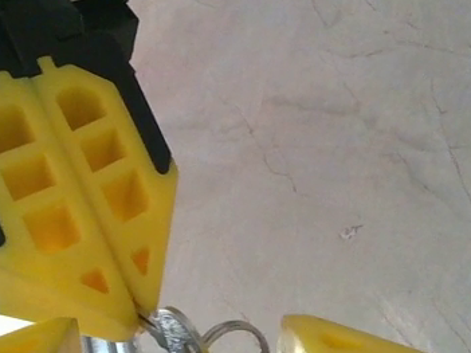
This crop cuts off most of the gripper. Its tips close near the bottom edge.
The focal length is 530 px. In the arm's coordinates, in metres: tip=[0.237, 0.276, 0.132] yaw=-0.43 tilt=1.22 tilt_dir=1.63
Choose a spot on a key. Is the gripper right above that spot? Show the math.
Key: at (175, 337)
Going straight down, the gripper lands at: (204, 347)
Gap right in the picture ≈ -0.007 m
Gap up in the picture ≈ 0.002 m
Picture right, in the arm's axes = (cos(yaw), sin(yaw)) = (cos(-0.43), sin(-0.43)) = (0.909, -0.417)
Picture up, in the arm's axes = (-sin(yaw), cos(yaw)) = (0.417, 0.909)
Move = gap right · picture right + gap up · picture up = -0.007 · (0.909, -0.417) + 0.002 · (0.417, 0.909) = (-0.006, 0.005) m
New position = tip + move = (0.237, 0.276) + (-0.006, 0.005) = (0.231, 0.281) m
Distance to move = √((-0.006)² + 0.005²) = 0.008 m
Lined up (within 0.02 m)? 0.008 < 0.02, so yes
